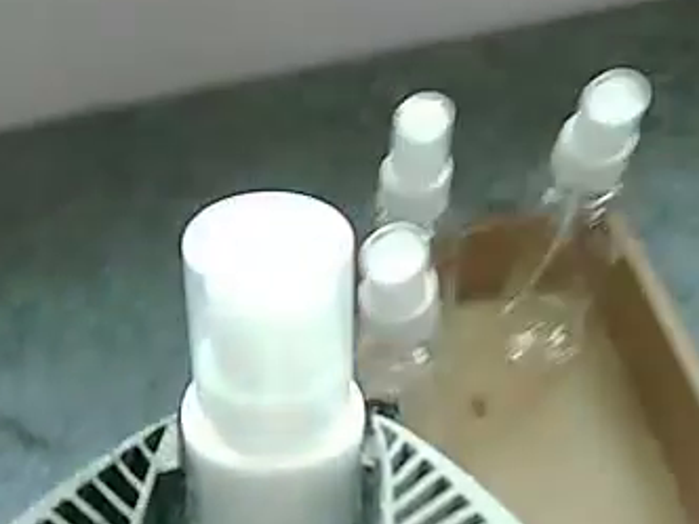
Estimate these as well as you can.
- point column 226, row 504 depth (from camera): 12.2 cm
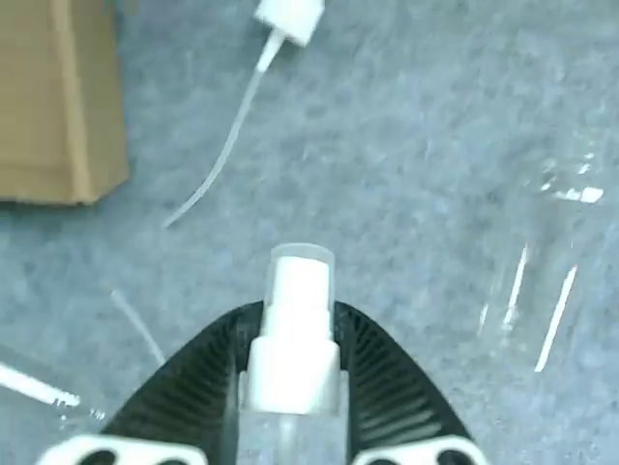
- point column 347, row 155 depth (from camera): 19.9 cm
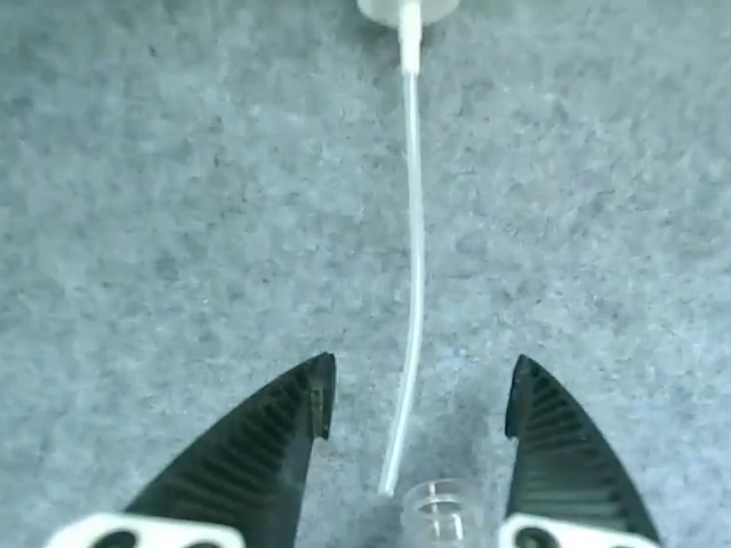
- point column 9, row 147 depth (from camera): 12.4 cm
